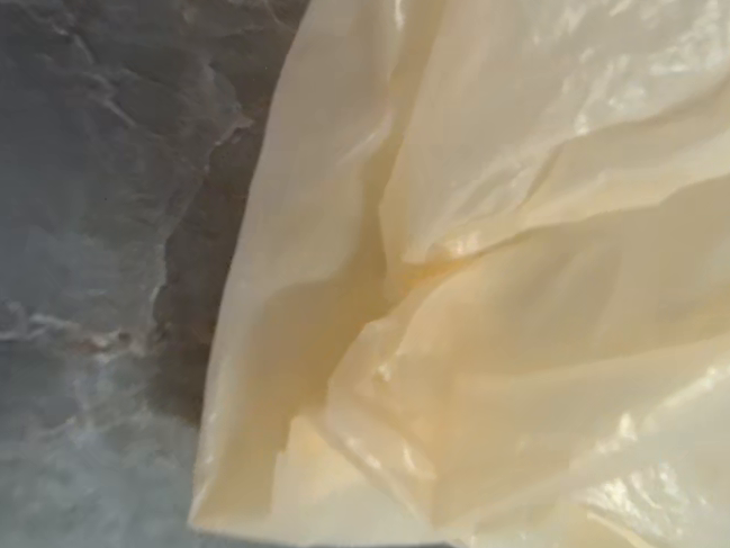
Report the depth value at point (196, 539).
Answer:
Approximately 5.9 in.
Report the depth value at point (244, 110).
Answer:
Approximately 5.6 in.
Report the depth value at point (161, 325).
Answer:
Approximately 5.5 in.
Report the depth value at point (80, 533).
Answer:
Approximately 5.4 in.
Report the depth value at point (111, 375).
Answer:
Approximately 5.3 in.
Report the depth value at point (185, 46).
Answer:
Approximately 5.2 in.
